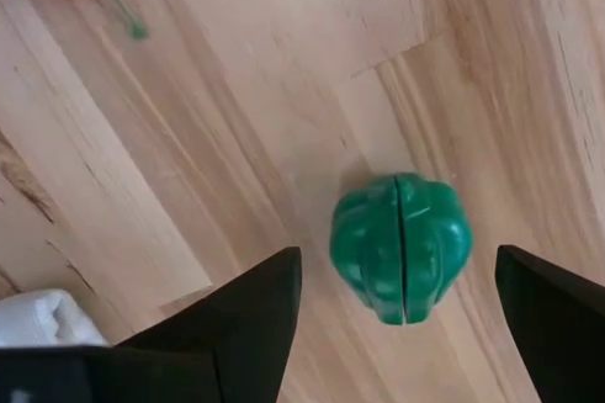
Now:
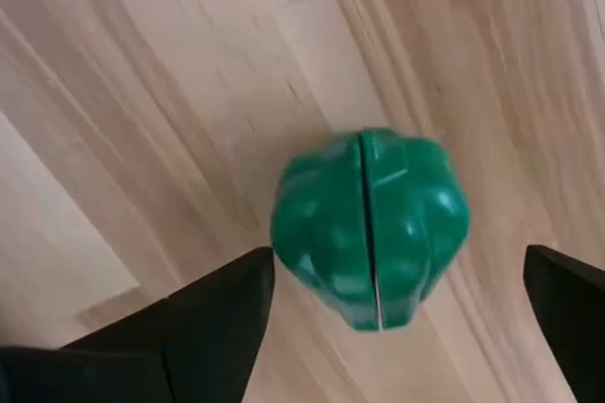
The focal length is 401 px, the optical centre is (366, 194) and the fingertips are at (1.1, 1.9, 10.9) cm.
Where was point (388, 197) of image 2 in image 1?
[416, 226]
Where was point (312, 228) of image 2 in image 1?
[362, 247]
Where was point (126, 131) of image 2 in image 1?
[216, 167]
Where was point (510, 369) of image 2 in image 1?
[504, 363]
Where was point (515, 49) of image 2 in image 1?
[511, 118]
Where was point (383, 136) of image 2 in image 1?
[413, 182]
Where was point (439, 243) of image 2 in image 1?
[450, 260]
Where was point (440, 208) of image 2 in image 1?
[452, 235]
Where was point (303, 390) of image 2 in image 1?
[337, 379]
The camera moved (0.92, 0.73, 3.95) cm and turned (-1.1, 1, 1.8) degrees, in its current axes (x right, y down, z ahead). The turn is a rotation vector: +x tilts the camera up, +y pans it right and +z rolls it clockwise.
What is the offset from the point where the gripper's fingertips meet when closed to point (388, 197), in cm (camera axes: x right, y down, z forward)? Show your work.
Same point in image 1: (416, 226)
Lens distortion: small
With the camera's turn undone = (416, 226) rotated by (1.1, -1, -1.8) degrees = (410, 217)
Shift in x = 410 − 388 = 22 px
Pixels from centre = 410 − 366 = 44 px
Depth = (focal length × move right − pixels from centre × move ahead) ÷ shift = (401 × 0.92 − 44 × 3.95) ÷ 22 = (368.92 − 173.8) ÷ 22 = 195.12 ÷ 22 = 8.9 cm
Right of the camera = (x − centre x) × depth ÷ focal length = (388 − 366) × 8.9 ÷ 401 = 0.5 cm
Down from the camera = (y − centre y) × depth ÷ focal length = (197 − 194) × 8.9 ÷ 401 = 0.1 cm
Offset = (right, down, depth) − fingertips = (0.5, 0.1, 8.9) − (1.1, 1.9, 10.9) = (-0.6, -1.8, -2.0) cm
Between the fingers? no
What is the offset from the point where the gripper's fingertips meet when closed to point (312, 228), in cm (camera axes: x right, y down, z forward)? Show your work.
Same point in image 1: (362, 247)
Lens distortion: small
With the camera's turn undone = (362, 247) rotated by (1.1, -1, -1.8) degrees = (357, 239)
Shift in x = 357 − 312 = 45 px
Pixels from centre = 357 − 366 = -9 px
Depth = (focal length × move right − pixels from centre × move ahead) ÷ shift = (401 × 0.92 − (-9) × 3.95) ÷ 45 = (368.92 − (-35.55)) ÷ 45 = 404.47 ÷ 45 = 9.0 cm
Right of the camera = (x − centre x) × depth ÷ focal length = (312 − 366) × 9.0 ÷ 401 = -1.2 cm
Down from the camera = (y − centre y) × depth ÷ focal length = (228 − 194) × 9.0 ÷ 401 = 0.8 cm
Offset = (right, down, depth) − fingertips = (-1.2, 0.8, 9.0) − (1.1, 1.9, 10.9) = (-2.3, -1.1, -1.9) cm
Between the fingers? maybe
